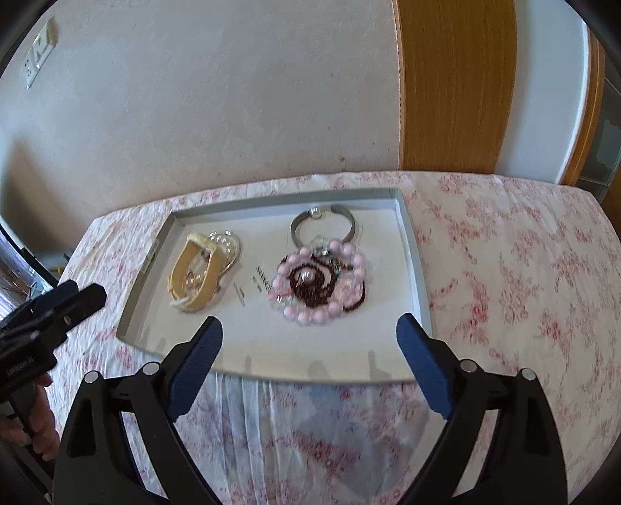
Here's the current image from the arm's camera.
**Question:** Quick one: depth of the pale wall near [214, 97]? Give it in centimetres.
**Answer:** The camera is 25.2 centimetres from the pale wall near [214, 97].

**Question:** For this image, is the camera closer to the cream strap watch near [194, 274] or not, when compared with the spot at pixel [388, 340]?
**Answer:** no

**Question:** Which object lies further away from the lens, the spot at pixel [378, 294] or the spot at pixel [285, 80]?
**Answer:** The spot at pixel [285, 80] is further.

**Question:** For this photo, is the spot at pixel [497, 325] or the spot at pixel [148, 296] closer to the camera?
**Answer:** The spot at pixel [497, 325] is closest.

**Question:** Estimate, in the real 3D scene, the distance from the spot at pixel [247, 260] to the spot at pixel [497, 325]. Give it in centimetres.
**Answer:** Approximately 25.7 centimetres.

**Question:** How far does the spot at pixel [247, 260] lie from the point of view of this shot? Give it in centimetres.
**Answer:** 25.0 centimetres, roughly.

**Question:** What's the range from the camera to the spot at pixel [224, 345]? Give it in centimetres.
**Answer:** I'd say 19.4 centimetres.

